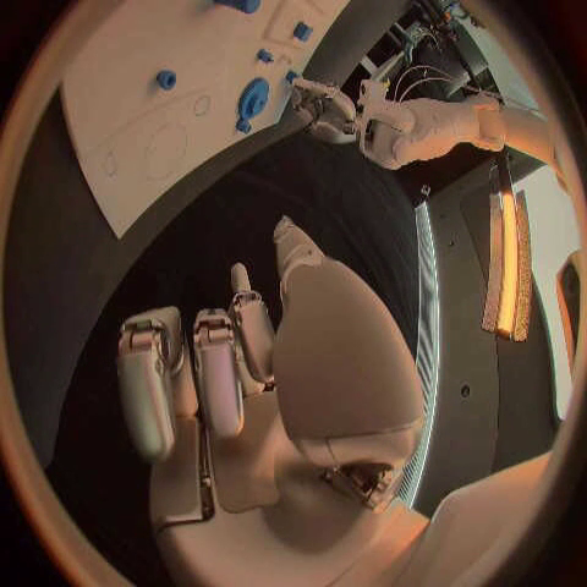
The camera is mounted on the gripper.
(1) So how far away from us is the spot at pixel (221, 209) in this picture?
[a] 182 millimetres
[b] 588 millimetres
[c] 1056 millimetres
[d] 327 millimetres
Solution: [d] 327 millimetres
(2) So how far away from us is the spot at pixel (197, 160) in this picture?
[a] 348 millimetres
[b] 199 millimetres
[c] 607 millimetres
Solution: [b] 199 millimetres
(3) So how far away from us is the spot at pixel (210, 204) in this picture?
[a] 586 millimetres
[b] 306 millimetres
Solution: [b] 306 millimetres
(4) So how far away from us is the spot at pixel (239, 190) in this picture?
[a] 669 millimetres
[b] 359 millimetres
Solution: [b] 359 millimetres
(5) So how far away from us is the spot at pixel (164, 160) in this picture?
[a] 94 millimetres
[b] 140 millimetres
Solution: [b] 140 millimetres
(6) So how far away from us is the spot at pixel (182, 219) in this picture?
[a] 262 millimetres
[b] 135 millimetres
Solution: [a] 262 millimetres
